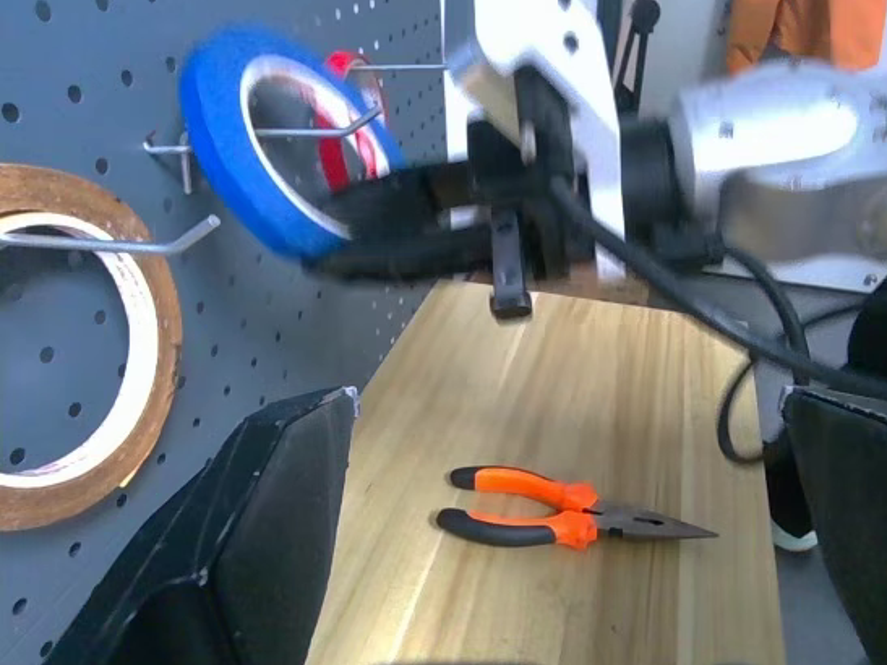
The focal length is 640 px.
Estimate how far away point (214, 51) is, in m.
0.225
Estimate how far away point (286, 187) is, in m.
0.224
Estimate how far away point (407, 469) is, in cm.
41.6
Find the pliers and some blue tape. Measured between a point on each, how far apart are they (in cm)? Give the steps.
Pliers: at (586, 516), depth ≈ 37.5 cm
Blue tape: at (286, 224), depth ≈ 22.2 cm
Difference in the image plane ≈ 18.5 cm
Depth difference = 37.5 − 22.2 = 15.3 cm
Straight-line distance = √(difference in the image plane² + depth difference²) = √(18.5² + 15.3²) = 24.0 cm
